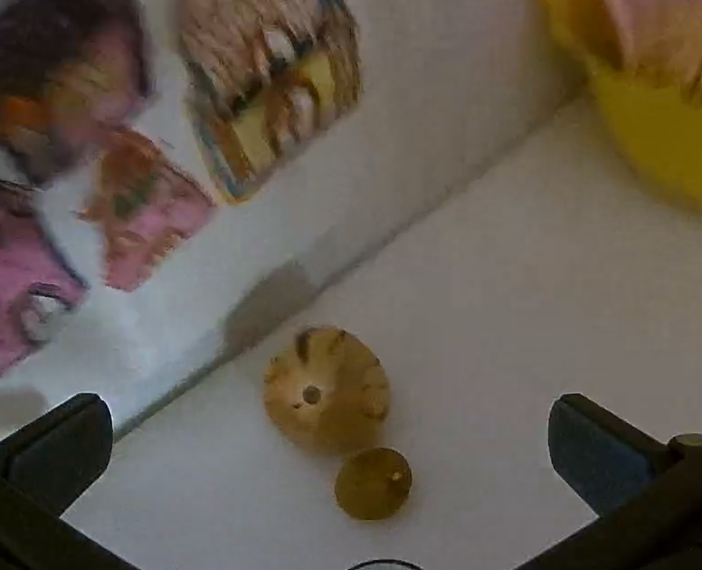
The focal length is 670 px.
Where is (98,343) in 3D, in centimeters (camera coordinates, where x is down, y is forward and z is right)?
(2.3, 24.7, -9.7)

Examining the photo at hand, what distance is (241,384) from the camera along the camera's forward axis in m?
0.306

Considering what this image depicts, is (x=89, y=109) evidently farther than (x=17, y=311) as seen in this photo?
No

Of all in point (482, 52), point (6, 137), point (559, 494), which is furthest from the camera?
point (482, 52)

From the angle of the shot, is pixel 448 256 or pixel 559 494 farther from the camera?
pixel 448 256

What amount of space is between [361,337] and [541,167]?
0.472 feet

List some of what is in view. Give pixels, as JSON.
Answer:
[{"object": "white table", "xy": [593, 382]}]

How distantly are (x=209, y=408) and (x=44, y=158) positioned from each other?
0.144 meters

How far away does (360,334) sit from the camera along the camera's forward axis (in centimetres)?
31.5

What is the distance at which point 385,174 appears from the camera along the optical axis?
322mm

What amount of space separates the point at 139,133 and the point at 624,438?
18.1 centimetres

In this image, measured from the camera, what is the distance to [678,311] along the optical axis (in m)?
0.284

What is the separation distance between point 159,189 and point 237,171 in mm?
34

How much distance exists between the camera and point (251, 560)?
0.813 feet

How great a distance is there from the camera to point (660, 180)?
0.319 metres

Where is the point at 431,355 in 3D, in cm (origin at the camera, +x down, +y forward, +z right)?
(3.1, 29.9, 3.6)

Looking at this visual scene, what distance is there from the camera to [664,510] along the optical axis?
0.072 m

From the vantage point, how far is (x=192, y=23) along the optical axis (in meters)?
0.213
